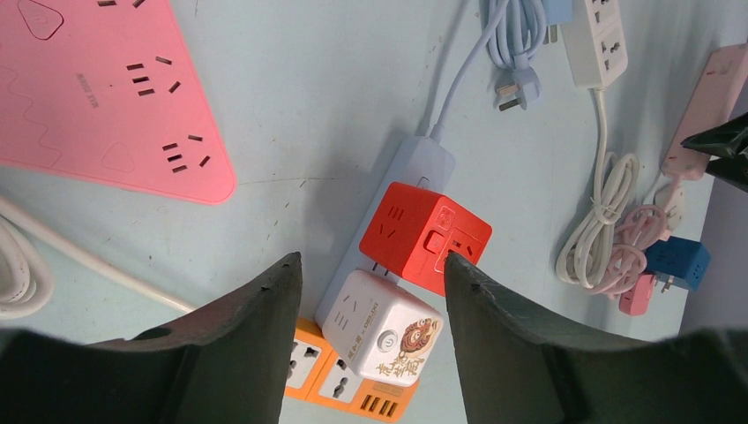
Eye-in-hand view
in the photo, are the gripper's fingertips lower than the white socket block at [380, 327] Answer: no
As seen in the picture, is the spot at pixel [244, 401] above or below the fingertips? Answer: below
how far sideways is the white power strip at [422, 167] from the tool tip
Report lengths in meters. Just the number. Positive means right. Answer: +0.038
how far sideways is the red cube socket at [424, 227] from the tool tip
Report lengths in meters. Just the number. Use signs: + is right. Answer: +0.032
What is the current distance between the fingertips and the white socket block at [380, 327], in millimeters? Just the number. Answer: 104
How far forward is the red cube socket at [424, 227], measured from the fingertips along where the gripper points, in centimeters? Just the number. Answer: 6.4
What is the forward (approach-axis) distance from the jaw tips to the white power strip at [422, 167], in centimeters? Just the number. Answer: 13.9
